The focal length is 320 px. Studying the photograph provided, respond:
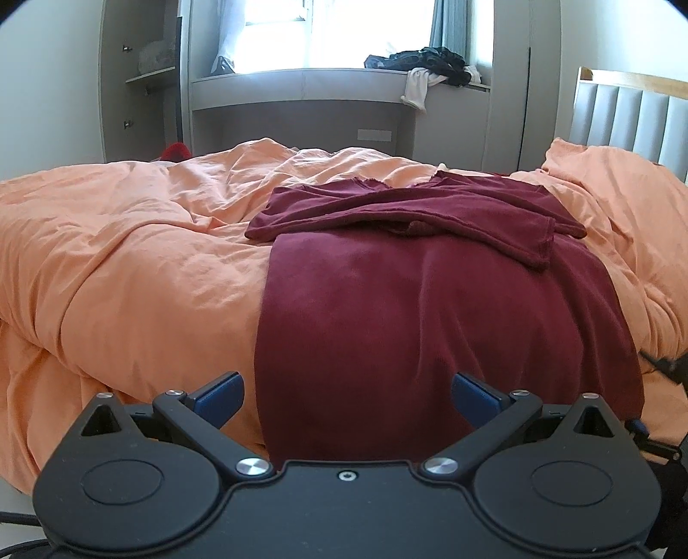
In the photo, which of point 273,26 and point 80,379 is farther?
point 273,26

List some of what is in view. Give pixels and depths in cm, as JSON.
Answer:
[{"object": "maroon shirt", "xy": [429, 309], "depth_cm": 22.1}, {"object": "orange duvet", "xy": [129, 258], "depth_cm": 23.4}]

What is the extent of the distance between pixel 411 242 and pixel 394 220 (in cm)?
3.3

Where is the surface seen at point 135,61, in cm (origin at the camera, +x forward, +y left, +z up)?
(136.8, 145.8, 161.6)

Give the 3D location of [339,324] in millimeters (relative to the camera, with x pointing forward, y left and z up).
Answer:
(211, 6, -18)

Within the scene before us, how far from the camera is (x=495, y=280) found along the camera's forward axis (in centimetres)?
24.8

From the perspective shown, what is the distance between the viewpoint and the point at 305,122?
2079mm

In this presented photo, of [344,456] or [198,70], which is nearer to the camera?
[344,456]

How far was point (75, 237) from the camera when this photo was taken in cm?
26.3

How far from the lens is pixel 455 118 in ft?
5.404

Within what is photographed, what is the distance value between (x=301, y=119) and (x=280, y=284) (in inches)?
88.77

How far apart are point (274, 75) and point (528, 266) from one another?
184.4cm

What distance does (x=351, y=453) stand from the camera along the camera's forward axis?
198mm

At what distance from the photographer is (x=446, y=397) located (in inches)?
7.99

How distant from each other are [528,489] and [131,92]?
251.1 centimetres

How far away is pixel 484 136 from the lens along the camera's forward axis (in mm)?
1710

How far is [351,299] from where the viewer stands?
225mm
